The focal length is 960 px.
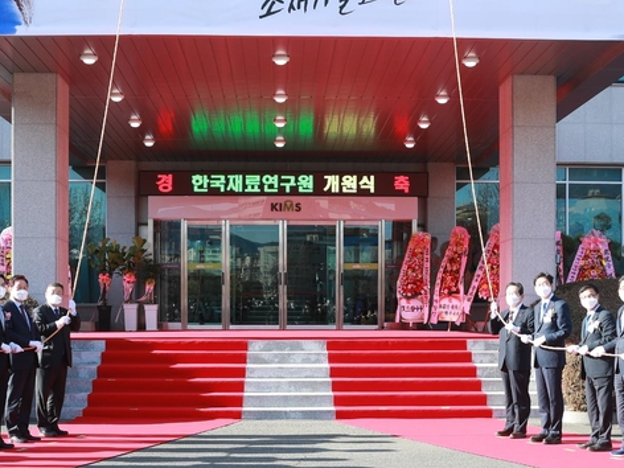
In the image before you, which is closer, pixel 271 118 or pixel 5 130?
pixel 271 118

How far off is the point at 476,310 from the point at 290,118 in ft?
20.0

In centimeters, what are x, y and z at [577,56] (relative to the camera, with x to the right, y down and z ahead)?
(378, -252, 1391)

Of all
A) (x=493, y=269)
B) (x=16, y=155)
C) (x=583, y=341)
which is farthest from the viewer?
(x=493, y=269)

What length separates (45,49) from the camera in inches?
528

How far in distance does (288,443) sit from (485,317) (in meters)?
11.4

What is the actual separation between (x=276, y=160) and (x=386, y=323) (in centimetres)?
469

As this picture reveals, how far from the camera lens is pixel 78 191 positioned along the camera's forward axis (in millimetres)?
23405

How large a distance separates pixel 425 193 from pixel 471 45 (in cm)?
1003

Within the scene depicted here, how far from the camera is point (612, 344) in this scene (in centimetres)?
1002

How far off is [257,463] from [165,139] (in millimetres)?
12791

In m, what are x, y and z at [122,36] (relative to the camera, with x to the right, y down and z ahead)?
(-2.51, -2.60, 12.89)

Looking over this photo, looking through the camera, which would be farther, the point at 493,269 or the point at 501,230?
the point at 493,269

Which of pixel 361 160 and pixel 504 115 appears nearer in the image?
pixel 504 115

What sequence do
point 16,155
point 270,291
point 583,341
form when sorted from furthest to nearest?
point 270,291
point 16,155
point 583,341

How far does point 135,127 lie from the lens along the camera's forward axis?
19477mm

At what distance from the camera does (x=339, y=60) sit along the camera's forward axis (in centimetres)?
1441

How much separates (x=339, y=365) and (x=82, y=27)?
5965 millimetres

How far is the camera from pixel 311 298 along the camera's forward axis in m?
22.5

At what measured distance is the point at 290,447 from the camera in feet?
33.2

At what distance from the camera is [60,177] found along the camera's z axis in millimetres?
14664

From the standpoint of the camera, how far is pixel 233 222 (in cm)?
2246

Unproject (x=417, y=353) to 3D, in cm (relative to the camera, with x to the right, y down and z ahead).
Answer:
(162, 184, 1464)
